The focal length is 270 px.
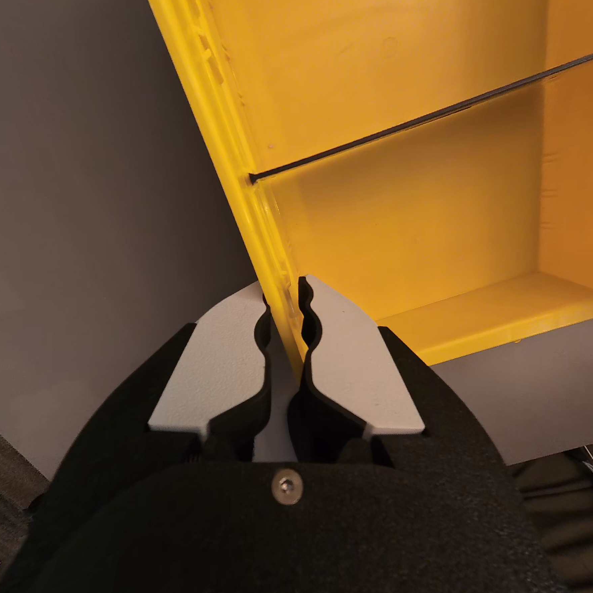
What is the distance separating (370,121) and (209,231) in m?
0.13

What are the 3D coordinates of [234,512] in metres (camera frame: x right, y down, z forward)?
(-0.011, 0.037, 0.045)

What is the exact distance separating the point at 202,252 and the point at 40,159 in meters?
0.11

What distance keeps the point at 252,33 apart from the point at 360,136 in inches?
3.26

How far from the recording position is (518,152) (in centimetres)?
18.7

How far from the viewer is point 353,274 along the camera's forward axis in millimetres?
210

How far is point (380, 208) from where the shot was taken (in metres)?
0.19

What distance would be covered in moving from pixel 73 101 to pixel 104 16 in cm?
4.8

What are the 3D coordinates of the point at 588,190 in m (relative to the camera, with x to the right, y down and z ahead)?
(0.179, -0.065, 0.171)

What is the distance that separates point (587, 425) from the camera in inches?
11.69

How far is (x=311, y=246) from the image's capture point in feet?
0.65

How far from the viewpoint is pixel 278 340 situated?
0.23 meters

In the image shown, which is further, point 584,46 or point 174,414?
point 584,46

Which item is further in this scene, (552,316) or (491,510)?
(552,316)

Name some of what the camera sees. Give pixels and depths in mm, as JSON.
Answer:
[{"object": "bin", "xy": [420, 219], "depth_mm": 199}, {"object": "grey table", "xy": [91, 150], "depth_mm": 167}, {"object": "thin dark divider", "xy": [420, 122], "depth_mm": 137}]

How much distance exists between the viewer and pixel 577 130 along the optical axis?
16.6 centimetres

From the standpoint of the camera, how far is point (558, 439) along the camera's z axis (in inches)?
11.92
